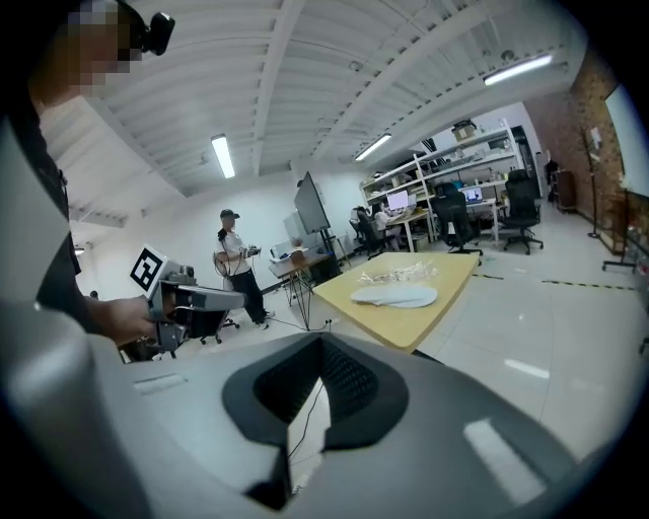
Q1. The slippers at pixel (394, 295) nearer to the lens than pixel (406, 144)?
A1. Yes.

